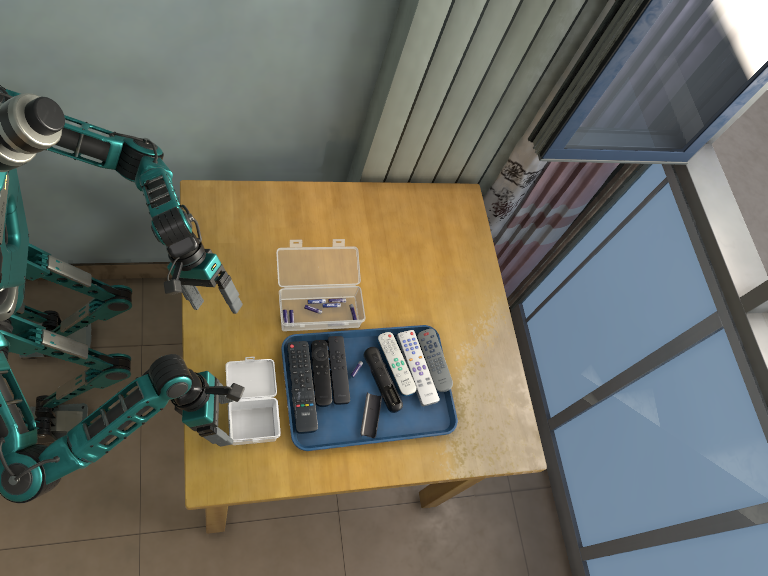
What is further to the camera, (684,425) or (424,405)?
(684,425)

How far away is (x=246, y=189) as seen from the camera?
1767 mm

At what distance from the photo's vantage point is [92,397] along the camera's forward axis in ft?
7.143

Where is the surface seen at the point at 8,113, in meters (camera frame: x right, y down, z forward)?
(-0.575, -0.267, 1.050)

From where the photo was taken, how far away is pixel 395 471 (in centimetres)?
152.5

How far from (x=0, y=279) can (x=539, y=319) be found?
1.754 meters

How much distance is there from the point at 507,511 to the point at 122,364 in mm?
1334

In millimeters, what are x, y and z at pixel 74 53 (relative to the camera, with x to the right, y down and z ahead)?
(-667, -505, 1476)

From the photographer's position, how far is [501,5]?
4.530 ft

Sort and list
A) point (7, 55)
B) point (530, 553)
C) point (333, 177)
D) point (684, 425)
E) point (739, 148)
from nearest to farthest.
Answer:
point (7, 55), point (684, 425), point (333, 177), point (530, 553), point (739, 148)

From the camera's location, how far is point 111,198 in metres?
1.965

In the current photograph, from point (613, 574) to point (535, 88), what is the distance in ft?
4.731

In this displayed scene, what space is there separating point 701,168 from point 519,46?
1.911 feet

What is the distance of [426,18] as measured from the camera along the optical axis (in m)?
1.384

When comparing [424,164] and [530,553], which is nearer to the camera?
[424,164]

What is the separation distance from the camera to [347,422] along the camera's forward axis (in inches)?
60.94

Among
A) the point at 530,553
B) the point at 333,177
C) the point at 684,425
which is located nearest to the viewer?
the point at 684,425

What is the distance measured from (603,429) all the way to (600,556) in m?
0.392

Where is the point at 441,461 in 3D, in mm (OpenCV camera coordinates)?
(131, 395, 1559)

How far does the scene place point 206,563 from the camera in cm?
203.8

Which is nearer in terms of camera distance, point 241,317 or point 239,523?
point 241,317

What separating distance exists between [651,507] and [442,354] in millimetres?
776

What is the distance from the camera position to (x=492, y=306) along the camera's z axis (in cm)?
177.5
